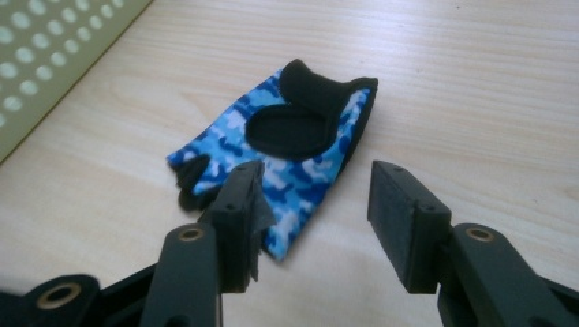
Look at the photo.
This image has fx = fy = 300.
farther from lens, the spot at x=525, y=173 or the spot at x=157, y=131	The spot at x=157, y=131
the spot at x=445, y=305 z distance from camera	6.5 centimeters
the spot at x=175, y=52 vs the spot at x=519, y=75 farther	The spot at x=175, y=52
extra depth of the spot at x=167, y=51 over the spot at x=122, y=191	6.5 centimeters
